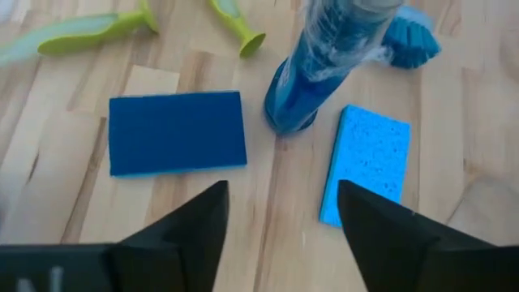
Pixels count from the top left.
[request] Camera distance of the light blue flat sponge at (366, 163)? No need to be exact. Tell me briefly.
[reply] Approximately 22 centimetres.
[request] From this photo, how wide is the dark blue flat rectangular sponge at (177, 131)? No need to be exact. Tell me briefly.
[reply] Best guess: 6 centimetres.
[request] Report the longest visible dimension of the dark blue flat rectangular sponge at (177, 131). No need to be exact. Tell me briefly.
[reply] I'd guess 10 centimetres.
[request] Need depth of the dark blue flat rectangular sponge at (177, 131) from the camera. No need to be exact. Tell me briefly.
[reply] The dark blue flat rectangular sponge at (177, 131) sits about 21 centimetres away.
